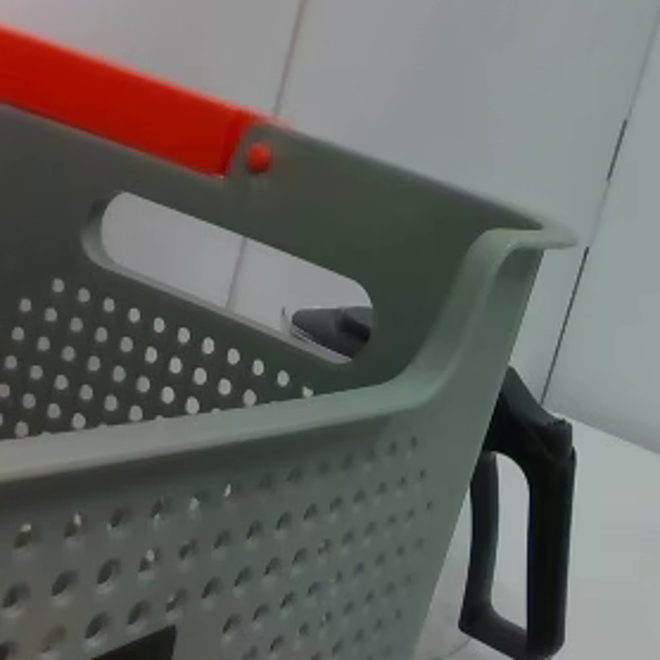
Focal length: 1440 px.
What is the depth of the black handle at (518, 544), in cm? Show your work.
Actual span ≈ 9.8 cm
Endpoints: (509, 655), (531, 395)
Span in pixels = √((531 - 509)² + (655 - 395)²) = 261 px
Depth = focal length · actual span / span in pixels = 1440 · 9.8 / 261 = 54.1 cm
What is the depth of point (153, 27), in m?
0.574
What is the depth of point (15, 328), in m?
0.477
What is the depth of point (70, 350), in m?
0.472
